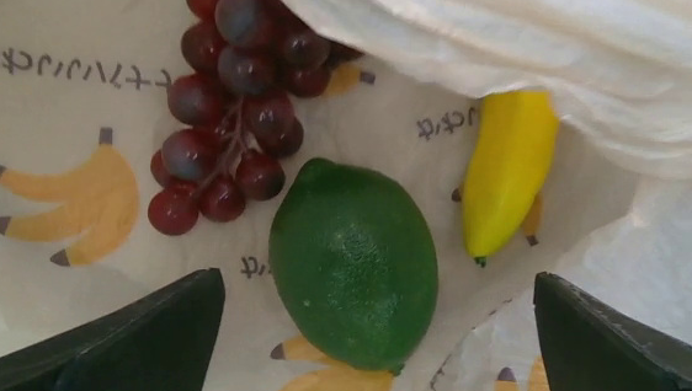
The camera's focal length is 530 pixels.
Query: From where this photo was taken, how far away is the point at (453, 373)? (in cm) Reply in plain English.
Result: The z-distance from the camera to the point at (453, 373) is 19.4 centimeters.
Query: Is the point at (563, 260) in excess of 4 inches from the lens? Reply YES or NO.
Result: YES
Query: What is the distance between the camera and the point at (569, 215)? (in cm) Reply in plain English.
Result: The point at (569, 215) lies at roughly 26.2 centimeters from the camera.
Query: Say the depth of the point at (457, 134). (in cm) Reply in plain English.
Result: From the viewpoint of this photo, the point at (457, 134) is 25.2 centimeters away.
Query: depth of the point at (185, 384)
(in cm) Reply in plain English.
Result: The point at (185, 384) is at a depth of 12.7 centimeters.
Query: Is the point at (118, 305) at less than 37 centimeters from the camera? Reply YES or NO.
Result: YES
